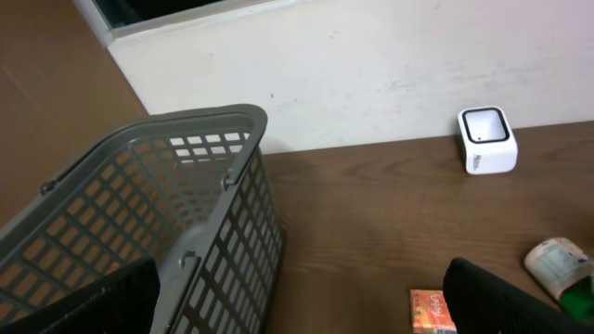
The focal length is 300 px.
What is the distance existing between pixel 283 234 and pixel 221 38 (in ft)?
1.426

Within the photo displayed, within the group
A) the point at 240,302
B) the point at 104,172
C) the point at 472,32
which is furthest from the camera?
the point at 472,32

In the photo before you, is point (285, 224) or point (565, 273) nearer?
point (565, 273)

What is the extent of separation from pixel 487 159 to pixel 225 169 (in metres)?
0.491

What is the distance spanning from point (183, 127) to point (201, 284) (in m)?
0.280

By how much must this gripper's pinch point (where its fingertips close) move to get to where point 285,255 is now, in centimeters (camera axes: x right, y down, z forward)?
(-2.6, 13.2, 47.3)

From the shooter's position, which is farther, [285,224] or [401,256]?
[285,224]

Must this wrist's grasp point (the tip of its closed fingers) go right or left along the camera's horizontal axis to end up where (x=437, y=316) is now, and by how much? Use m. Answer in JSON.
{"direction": "right", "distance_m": 0.186}

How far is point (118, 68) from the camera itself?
2.333ft

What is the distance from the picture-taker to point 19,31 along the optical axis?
516mm

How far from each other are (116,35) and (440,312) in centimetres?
83.6

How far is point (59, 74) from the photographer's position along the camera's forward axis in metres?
0.575

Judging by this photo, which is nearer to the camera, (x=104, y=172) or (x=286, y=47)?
(x=104, y=172)

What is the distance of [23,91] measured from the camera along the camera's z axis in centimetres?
51.3

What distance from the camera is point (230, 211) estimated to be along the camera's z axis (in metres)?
0.308

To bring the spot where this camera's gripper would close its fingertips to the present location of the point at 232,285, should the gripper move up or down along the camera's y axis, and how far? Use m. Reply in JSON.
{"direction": "down", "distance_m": 0.099}

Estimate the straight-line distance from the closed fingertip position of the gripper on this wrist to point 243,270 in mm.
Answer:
297

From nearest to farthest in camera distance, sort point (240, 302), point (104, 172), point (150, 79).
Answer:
1. point (240, 302)
2. point (104, 172)
3. point (150, 79)

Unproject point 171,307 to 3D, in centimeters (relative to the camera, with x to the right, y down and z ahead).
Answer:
(-9.7, 10.6, 22.6)

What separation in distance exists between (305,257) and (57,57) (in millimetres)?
609

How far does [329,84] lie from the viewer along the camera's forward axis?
0.676m

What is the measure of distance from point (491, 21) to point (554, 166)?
30.0 cm

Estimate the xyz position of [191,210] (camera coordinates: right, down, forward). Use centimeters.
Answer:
(-21.8, 8.6, 60.9)

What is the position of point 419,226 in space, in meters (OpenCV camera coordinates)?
(0.216, 0.107, 0.544)

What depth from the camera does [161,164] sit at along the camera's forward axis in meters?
0.541

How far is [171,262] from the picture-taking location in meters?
0.574

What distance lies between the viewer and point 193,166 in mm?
534
